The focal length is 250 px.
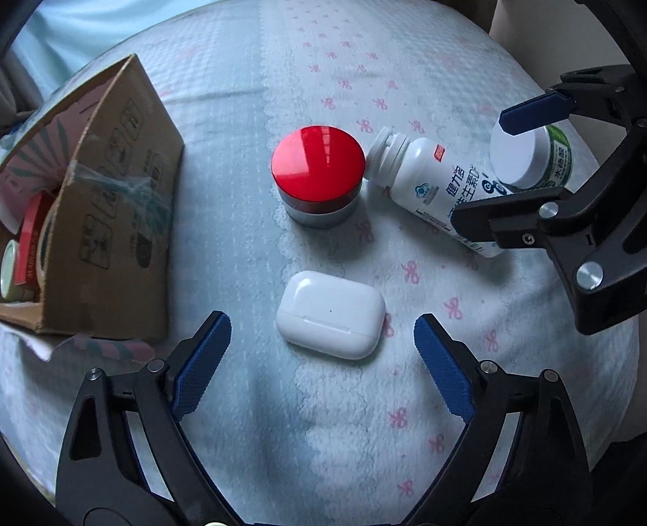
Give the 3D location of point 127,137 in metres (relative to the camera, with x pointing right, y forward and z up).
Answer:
(-0.113, 0.099, 0.063)

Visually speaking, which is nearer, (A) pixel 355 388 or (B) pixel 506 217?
(B) pixel 506 217

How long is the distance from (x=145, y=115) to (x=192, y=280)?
0.116 meters

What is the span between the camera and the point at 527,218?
0.061m

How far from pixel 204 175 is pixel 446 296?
0.621 ft

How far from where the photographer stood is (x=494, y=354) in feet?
0.411

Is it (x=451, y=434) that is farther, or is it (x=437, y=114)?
(x=437, y=114)

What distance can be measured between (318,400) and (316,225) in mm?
104

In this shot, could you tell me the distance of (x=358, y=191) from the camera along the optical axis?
0.135 metres

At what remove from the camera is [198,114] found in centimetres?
18.5

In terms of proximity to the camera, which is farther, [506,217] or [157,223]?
[157,223]

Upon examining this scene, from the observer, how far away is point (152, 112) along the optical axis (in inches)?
4.82

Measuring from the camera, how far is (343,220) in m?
0.157

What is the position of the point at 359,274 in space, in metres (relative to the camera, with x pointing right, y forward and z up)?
(0.021, 0.148, -0.016)

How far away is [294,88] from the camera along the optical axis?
0.194m

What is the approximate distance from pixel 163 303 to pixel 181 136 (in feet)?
0.471

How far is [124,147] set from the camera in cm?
9.8
